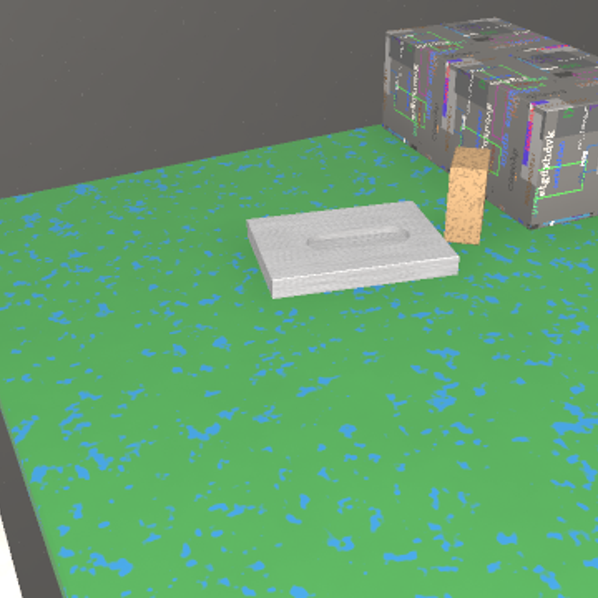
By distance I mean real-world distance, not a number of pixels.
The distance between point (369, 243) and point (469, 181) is 8 cm.
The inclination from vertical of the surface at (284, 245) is 90°.
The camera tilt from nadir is 59°.
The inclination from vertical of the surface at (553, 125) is 1°.
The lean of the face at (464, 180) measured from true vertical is 0°.
